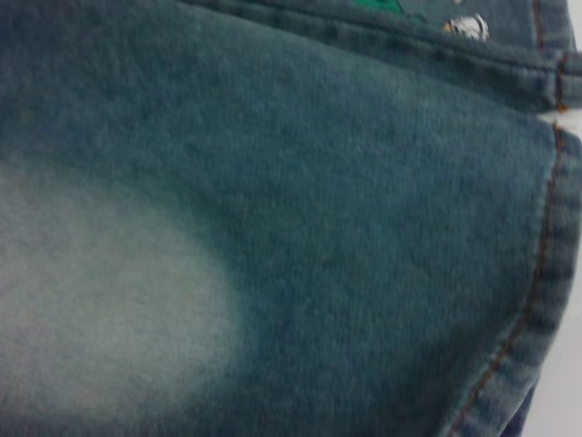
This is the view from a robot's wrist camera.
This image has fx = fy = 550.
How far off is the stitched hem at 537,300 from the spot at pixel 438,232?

around 4.6 centimetres

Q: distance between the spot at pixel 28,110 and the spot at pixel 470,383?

around 21.5 centimetres

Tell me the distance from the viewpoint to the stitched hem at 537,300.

around 21.7 centimetres

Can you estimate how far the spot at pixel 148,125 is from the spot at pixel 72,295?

around 7.8 centimetres

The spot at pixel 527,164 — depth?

around 23.0 centimetres

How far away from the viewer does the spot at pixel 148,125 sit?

around 24.0 centimetres

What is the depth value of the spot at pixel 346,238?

around 22.6 centimetres

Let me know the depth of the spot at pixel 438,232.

around 22.7 centimetres

